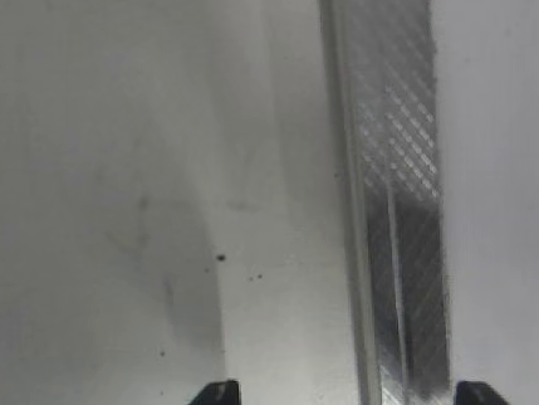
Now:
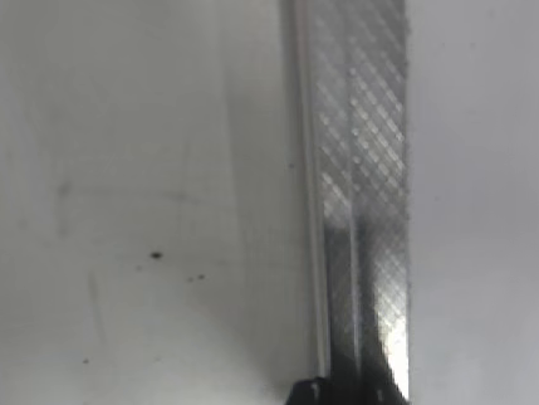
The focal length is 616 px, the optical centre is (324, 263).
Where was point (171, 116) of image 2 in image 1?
[236, 134]
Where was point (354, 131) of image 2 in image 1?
[391, 140]
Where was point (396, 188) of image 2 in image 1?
[430, 189]
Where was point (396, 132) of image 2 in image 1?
[428, 140]
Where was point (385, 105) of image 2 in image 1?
[417, 116]
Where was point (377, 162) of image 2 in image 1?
[412, 167]
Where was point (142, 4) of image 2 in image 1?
[212, 43]
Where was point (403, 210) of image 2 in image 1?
[437, 209]
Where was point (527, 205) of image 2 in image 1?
out of view
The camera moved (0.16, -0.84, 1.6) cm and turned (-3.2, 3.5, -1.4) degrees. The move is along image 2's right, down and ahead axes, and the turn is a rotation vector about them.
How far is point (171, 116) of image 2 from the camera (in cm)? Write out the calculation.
Same point in image 1: (236, 134)
Lens distortion: small
With the camera's turn undone = (236, 134) rotated by (3.2, -3.5, 1.4) degrees = (199, 93)
Disparity in x = 199 - 171 = 28 px
Pixels from centre = 199 - 324 = -125 px
Depth = (focal length · move right - pixels from centre · move ahead) / disparity = (616 · 0.16 - (-125) · 1.6) / 28 = (98.56 - (-200)) / 28 = 298.56 / 28 = 10.7 cm
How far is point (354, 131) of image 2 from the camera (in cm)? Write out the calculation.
Same point in image 1: (391, 140)
Lens distortion: small
With the camera's turn undone = (391, 140) rotated by (3.2, -3.5, 1.4) degrees = (357, 106)
Disparity in y = 106 - 131 = -25 px
Pixels from centre = 106 - 263 = -157 px
Depth = (focal length · move down - pixels from centre · move ahead) / disparity = (616 · (-0.84) - (-157) · 1.6) / (-25) = (-517.44 - (-251.2)) / (-25) = -266.24 / (-25) = 10.6 cm
